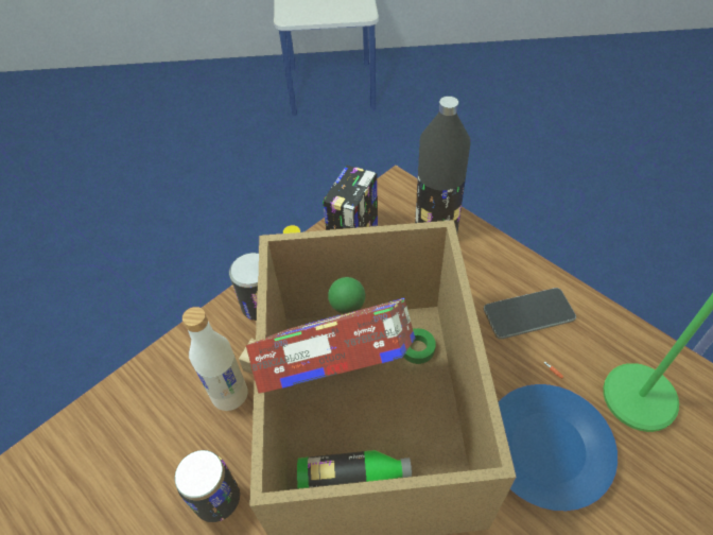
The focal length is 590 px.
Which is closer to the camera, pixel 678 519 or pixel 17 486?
pixel 678 519

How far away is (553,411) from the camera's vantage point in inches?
36.67

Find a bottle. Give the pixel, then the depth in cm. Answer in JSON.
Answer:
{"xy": [349, 468], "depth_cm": 83.1}

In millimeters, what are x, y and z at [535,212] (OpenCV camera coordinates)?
(732, -223, 2368)

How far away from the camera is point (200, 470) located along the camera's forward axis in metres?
0.792

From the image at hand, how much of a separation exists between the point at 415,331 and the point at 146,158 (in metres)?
2.027

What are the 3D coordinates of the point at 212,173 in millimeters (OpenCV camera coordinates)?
(-622, -407, 2582)

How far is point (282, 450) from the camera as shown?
2.841ft

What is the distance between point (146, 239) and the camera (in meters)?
2.357

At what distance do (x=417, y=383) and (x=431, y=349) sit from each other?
6.2 centimetres

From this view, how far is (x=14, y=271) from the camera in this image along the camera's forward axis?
7.484 ft

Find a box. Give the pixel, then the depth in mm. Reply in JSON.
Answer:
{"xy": [352, 201], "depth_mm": 1034}

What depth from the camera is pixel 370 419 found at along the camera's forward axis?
94.0 centimetres

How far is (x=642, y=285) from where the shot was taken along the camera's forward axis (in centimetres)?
212.3

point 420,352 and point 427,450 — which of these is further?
point 420,352

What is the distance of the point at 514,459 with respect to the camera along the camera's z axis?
0.887 metres

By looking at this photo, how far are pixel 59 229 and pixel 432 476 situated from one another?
2189 millimetres

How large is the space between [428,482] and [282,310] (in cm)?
44.5

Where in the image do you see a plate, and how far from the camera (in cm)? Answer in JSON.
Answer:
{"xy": [557, 447], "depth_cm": 89.6}
